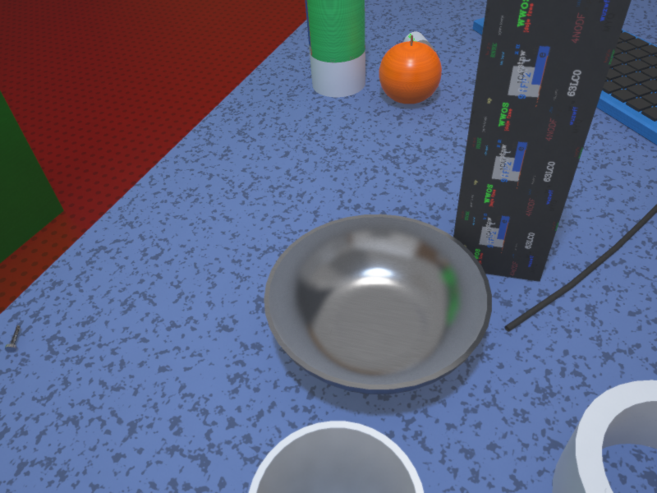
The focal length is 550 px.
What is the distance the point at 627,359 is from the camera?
0.347 metres

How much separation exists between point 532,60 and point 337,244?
0.588 feet

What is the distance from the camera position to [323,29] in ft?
1.791

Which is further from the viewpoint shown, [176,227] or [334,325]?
[176,227]

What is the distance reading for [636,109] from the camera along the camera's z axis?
51.9 centimetres

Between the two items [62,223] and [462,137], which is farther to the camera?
[62,223]

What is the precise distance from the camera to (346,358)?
0.355m

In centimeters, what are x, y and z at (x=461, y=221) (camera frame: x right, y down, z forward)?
(9.1, -1.7, 37.4)

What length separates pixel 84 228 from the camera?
1480 millimetres

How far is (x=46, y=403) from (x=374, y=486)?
22.0cm

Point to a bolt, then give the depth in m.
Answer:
(11, 345), 0.376 m

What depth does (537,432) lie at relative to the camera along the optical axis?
317mm

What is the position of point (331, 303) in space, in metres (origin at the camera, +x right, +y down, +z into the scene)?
(0.002, 0.040, 0.388)

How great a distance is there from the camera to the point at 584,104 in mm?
296

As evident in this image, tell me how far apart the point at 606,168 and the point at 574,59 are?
237mm

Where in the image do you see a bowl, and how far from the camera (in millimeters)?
[378,303], 386 millimeters

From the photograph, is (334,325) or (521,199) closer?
(521,199)

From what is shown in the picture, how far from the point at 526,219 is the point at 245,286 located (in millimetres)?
205

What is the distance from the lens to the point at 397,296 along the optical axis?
1.278 ft
